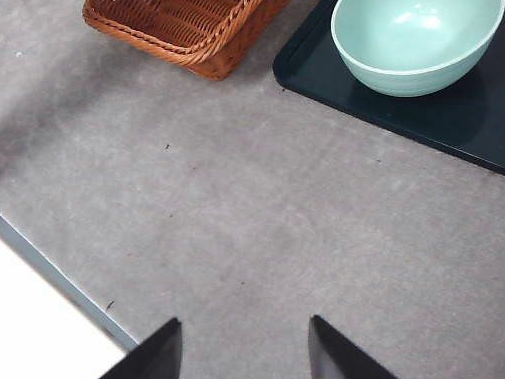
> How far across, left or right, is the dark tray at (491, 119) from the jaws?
Maybe 18.5 cm to the right.
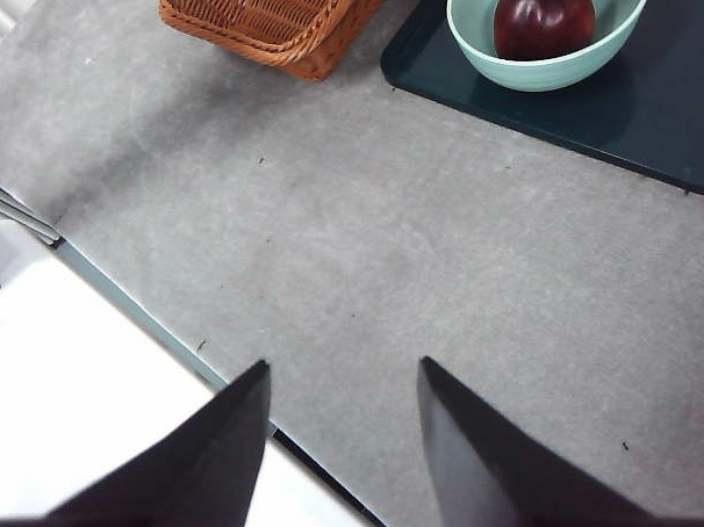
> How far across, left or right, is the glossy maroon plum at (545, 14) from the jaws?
Maybe 12.4 cm to the right.
